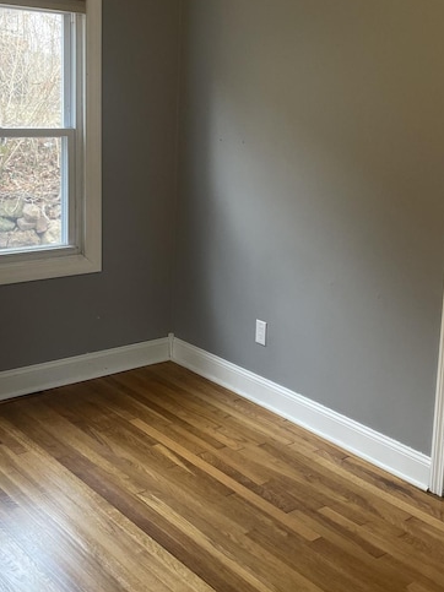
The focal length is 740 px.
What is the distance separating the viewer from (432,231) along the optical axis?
299 cm

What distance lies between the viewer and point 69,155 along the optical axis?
12.8 ft

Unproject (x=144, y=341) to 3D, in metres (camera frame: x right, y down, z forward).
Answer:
(-0.46, 0.26, 4.45)

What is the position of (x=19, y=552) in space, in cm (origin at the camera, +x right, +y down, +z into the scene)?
(-70, 89, 270)

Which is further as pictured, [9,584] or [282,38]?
[282,38]

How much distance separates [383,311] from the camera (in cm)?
325

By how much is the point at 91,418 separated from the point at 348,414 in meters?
1.27

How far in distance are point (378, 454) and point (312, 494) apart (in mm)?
429

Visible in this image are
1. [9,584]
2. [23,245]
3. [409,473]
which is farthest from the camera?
[23,245]

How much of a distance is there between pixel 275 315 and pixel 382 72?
4.44ft

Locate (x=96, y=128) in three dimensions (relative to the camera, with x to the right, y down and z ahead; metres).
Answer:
(-0.67, -0.89, 3.90)

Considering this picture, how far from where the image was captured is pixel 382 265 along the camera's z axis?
127 inches

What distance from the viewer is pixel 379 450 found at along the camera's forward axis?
3.38 meters

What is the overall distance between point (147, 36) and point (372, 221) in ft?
5.64

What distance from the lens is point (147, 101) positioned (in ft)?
13.4

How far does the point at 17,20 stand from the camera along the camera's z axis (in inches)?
141

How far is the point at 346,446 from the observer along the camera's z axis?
139 inches

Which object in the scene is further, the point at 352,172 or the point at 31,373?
the point at 31,373

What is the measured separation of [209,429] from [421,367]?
111 centimetres

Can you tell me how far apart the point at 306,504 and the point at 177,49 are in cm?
255

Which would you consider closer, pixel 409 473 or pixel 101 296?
pixel 409 473

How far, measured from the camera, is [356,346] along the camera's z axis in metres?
3.41

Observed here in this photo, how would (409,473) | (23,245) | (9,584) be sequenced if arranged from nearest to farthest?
(9,584) < (409,473) < (23,245)
